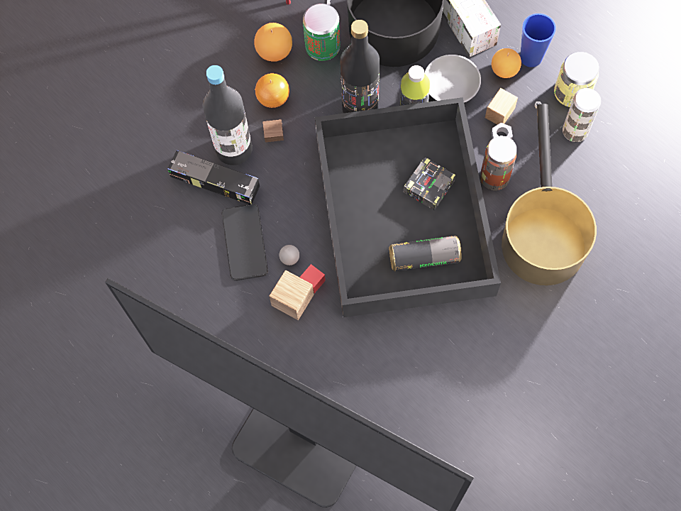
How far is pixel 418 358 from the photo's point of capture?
80.39 inches

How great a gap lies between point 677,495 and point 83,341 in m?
1.142

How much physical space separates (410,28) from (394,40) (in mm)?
145

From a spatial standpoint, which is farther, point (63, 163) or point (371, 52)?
point (63, 163)

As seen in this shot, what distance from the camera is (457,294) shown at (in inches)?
80.27

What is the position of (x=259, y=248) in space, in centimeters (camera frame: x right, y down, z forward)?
(-16.0, -1.5, 212.2)

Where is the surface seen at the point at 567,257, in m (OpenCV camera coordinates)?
(0.444, 0.005, 2.104)

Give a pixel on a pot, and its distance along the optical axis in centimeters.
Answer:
(547, 225), 213.0 centimeters

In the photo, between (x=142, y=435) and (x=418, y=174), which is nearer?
(x=142, y=435)

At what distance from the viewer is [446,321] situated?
6.782ft

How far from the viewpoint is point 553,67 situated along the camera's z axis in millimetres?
2263

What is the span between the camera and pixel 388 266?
6.913ft

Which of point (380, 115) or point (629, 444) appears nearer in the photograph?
point (629, 444)

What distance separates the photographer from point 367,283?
209.5 centimetres

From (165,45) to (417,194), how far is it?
0.645 metres

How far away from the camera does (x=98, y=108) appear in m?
2.252

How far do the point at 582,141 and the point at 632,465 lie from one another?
0.661 m

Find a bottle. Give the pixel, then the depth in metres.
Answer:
(414, 86), 2.122 metres

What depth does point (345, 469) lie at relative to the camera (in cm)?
195.9
